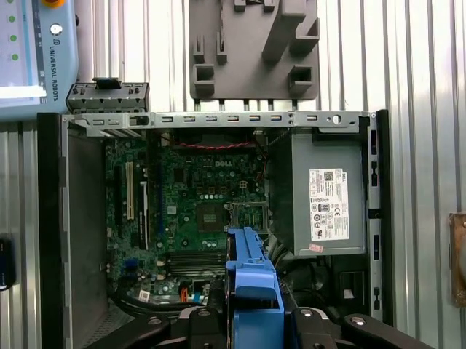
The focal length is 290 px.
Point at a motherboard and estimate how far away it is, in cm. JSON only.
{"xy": [177, 196], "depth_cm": 44.4}
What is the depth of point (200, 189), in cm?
44.1
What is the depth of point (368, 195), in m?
0.30
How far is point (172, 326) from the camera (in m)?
0.11
